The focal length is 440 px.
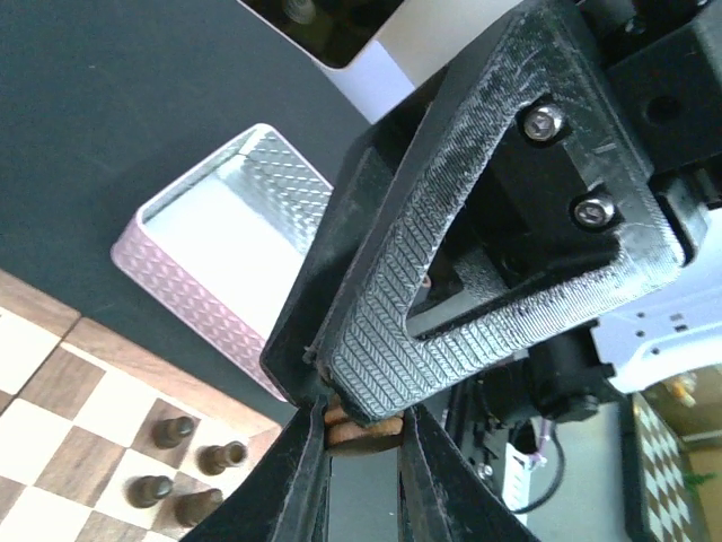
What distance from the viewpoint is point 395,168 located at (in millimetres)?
115

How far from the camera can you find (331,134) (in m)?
0.54

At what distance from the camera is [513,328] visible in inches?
3.37

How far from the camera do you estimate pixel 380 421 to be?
77 millimetres

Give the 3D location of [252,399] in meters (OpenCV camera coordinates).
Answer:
(-0.080, 0.090, 0.319)

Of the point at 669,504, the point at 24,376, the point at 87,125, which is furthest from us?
the point at 669,504

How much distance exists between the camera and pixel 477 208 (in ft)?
0.40

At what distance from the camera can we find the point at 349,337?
0.07m

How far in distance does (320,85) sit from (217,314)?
39.4 cm

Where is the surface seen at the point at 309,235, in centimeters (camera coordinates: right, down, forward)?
(-5.2, -3.7, 43.4)

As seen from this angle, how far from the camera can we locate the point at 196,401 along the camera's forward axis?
267 millimetres

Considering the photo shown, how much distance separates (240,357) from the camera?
312 mm

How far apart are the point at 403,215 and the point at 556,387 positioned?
39.2 centimetres

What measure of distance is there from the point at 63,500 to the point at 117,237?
0.548 feet

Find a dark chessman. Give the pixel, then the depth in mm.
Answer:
(360, 430), 76 mm

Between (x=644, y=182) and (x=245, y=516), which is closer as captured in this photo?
(x=245, y=516)

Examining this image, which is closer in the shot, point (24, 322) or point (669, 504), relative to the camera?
point (24, 322)

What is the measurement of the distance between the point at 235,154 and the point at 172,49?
0.13 m
